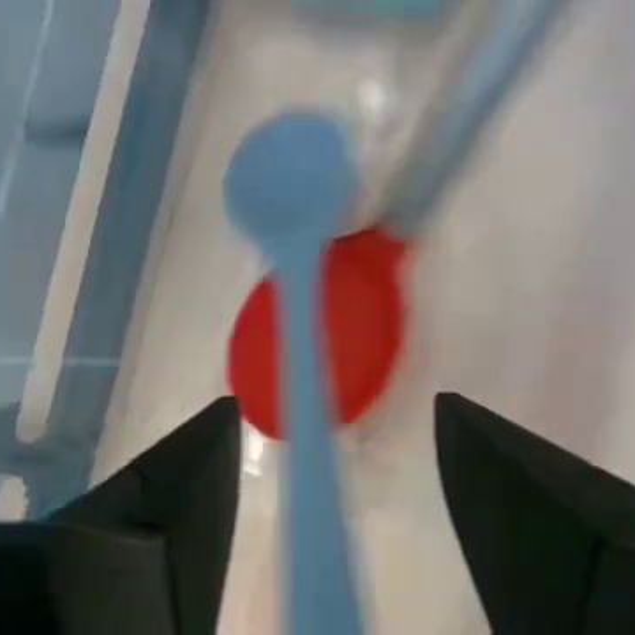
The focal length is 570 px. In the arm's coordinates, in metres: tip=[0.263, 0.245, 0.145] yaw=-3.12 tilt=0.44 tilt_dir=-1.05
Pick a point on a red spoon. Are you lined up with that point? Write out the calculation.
Red spoon: pixel (344, 336)
Where the gripper would land: (388, 380)
Error right in the picture ≈ -0.018 m
Error up in the picture ≈ 0.018 m
Picture right, in the arm's axes = (cos(yaw), sin(yaw)) = (cos(-3.12), sin(-3.12)) = (-1.000, -0.022)
Picture up, in the arm's axes = (-sin(yaw), cos(yaw)) = (0.022, -1.000)
Move = error right * picture right + error up * picture up = -0.018 * (-1.000, -0.022) + 0.018 * (0.022, -1.000) = (0.018, -0.018) m
Goal = tip + move = (0.263, 0.245) + (0.018, -0.018) = (0.281, 0.227) m
Distance to move = sqrt(0.018^2 + (-0.018)^2) = 0.025 m
Lined up (within 0.02 m)? 0.025 >= 0.02, so no
